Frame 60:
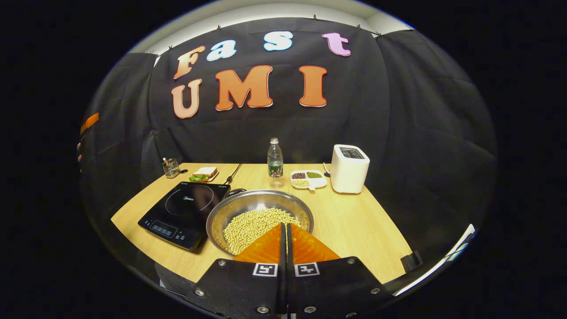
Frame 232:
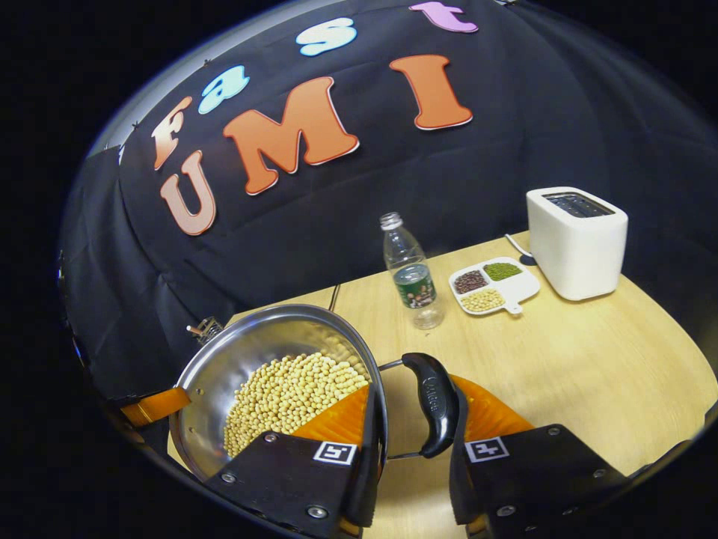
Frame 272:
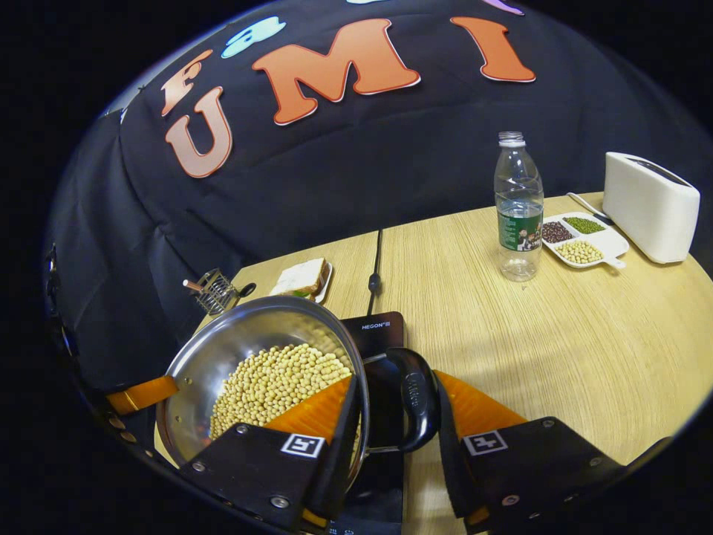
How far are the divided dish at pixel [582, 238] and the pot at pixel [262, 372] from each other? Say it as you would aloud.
fifty-one centimetres
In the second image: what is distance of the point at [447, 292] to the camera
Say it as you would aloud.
forty-six centimetres
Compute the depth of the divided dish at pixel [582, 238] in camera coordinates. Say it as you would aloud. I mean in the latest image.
twenty-five centimetres
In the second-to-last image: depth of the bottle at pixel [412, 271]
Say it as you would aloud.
thirty-five centimetres
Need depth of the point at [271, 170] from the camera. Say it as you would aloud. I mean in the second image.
sixty centimetres
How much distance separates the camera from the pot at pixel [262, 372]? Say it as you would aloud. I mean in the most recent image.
twenty-two centimetres
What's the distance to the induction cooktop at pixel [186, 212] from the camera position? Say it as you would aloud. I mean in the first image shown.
thirty-five centimetres
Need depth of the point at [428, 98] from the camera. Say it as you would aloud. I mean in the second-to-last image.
forty-four centimetres
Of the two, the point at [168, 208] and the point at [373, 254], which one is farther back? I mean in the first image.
the point at [168, 208]
